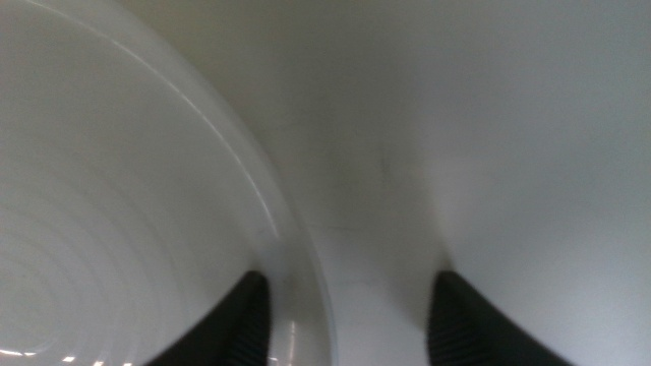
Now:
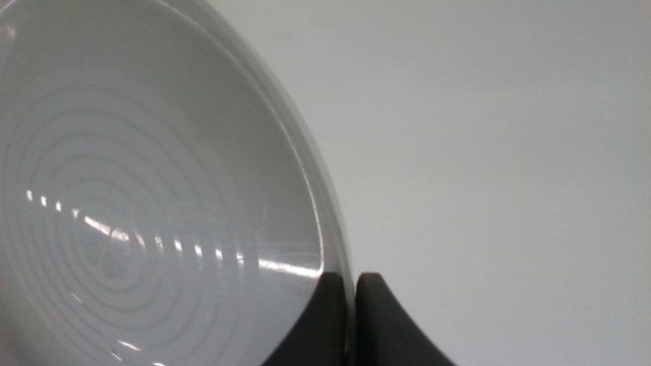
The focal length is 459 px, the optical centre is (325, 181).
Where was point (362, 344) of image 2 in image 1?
on the gripper
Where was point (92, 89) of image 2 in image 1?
out of view
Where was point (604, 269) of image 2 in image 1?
out of view
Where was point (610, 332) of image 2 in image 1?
out of view
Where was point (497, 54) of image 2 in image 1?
out of view
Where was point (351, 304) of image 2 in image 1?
on the gripper
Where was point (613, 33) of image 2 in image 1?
out of view
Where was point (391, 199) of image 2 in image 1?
out of view
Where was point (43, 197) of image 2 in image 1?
out of view
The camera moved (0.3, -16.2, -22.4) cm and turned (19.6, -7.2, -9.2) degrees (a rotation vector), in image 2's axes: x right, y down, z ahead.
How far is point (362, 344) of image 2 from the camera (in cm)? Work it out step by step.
Same point in image 1: it moves with the camera, so can't triangulate
Depth by eye ≈ 9.9 cm
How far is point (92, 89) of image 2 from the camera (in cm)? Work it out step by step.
Same point in image 1: out of view, so can't triangulate
Depth by eye ≈ 14.8 cm
